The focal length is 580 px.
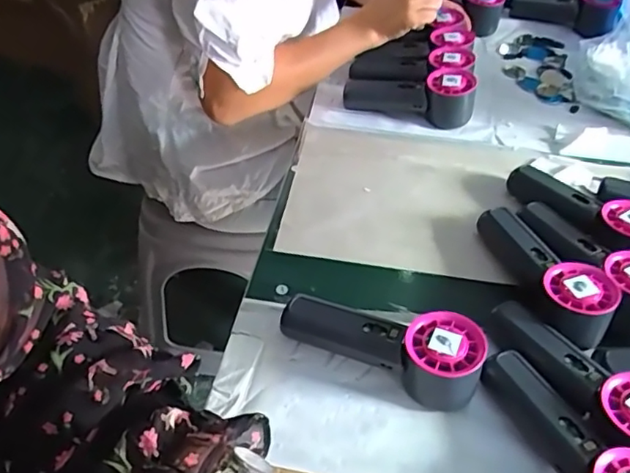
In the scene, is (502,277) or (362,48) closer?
(502,277)

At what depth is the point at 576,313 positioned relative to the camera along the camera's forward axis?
0.446 meters

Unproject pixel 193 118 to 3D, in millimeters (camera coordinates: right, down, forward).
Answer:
(-168, -163, 798)

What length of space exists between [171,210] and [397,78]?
1.259 ft

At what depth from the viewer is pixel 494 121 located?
0.716 metres

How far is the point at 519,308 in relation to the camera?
472 millimetres

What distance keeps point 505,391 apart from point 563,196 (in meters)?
0.234

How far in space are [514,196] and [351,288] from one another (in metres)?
0.220

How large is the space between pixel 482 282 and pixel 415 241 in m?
0.075

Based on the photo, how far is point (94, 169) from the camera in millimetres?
925

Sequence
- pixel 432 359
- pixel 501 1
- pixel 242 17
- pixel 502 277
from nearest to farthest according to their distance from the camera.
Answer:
1. pixel 432 359
2. pixel 502 277
3. pixel 242 17
4. pixel 501 1

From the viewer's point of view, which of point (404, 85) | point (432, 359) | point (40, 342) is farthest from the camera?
point (404, 85)

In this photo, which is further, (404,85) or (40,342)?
(404,85)

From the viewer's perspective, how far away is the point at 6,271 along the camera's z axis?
29.4cm

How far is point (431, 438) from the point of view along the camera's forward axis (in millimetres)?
419

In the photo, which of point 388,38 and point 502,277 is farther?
point 388,38

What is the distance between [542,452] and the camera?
0.401 m

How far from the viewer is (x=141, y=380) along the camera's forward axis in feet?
0.997

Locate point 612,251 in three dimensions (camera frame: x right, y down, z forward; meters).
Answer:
(0.259, 0.013, 0.500)

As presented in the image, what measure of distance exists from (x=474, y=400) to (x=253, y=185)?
0.491 m

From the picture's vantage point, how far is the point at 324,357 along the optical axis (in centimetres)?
46.1

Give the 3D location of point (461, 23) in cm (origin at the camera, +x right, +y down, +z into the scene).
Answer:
(20.2, -29.3, 78.9)

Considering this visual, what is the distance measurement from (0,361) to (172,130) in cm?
54.1
